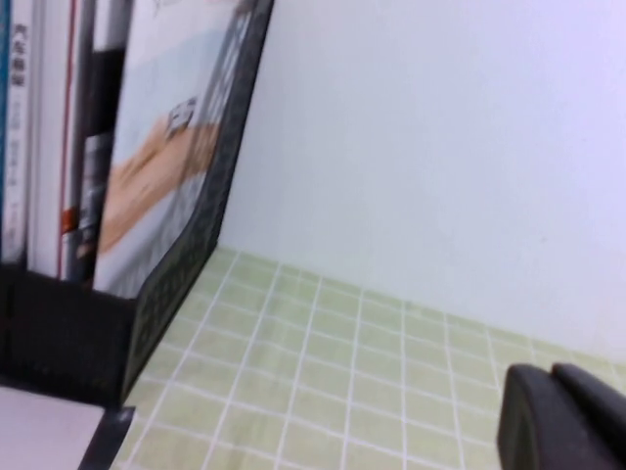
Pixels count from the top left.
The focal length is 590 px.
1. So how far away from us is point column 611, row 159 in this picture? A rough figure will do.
59 cm
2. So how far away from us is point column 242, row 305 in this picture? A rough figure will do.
59 cm
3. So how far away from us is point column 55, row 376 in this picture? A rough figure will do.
43 cm
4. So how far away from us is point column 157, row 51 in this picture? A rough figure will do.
37 cm
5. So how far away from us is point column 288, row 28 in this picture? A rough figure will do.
57 cm
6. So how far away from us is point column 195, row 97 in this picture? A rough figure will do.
47 cm
